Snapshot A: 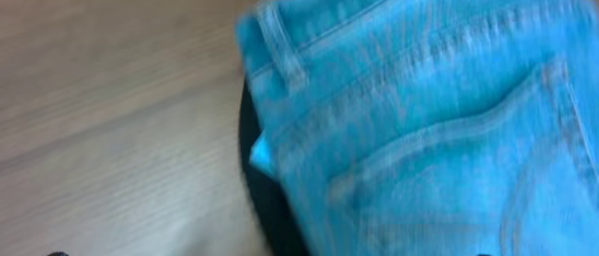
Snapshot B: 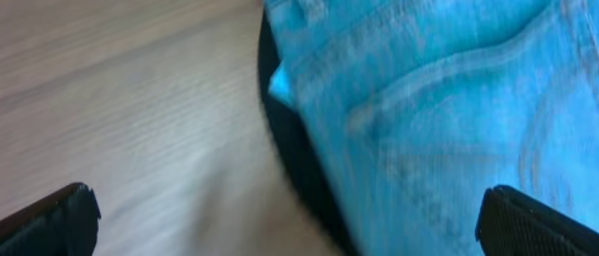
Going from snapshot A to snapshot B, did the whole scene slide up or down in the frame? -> up
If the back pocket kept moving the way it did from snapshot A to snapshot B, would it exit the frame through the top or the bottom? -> the top
